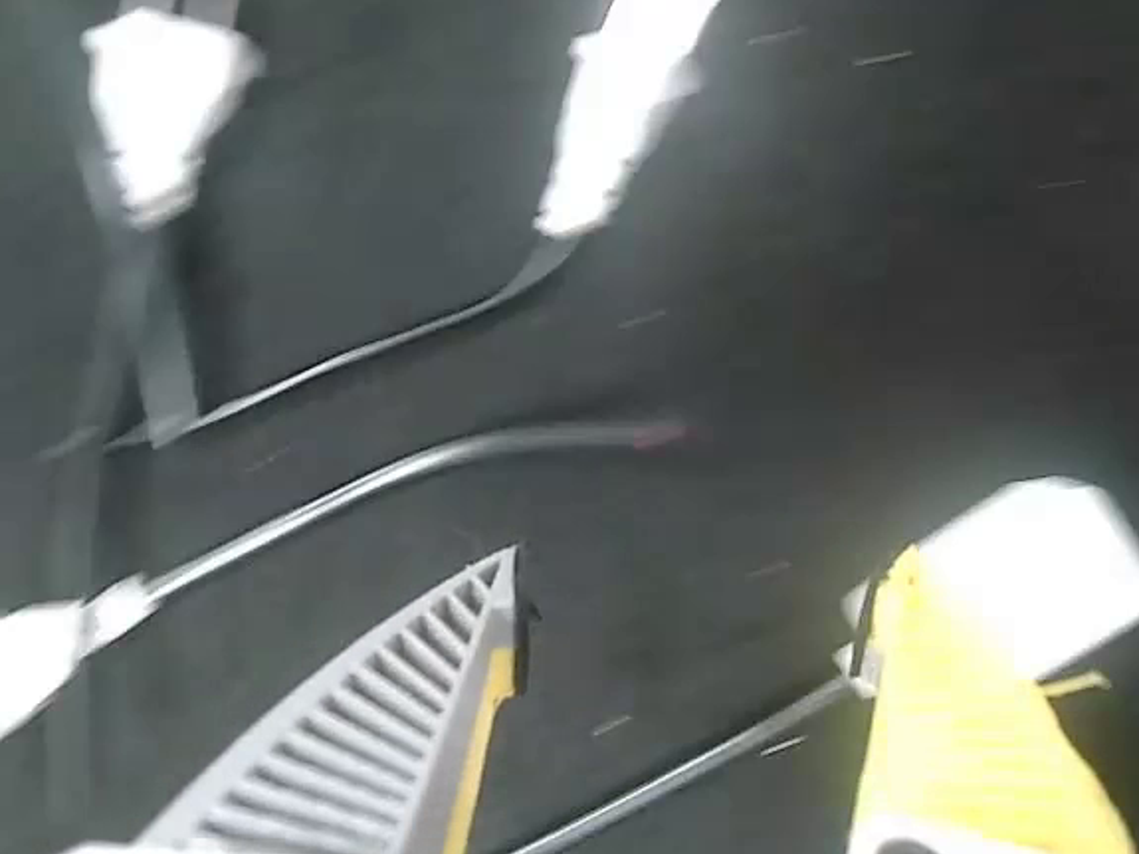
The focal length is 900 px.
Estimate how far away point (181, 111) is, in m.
0.20
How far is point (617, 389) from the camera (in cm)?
20.0
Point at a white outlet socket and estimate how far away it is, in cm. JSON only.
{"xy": [1040, 565], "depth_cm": 19.5}
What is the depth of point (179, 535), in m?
0.20
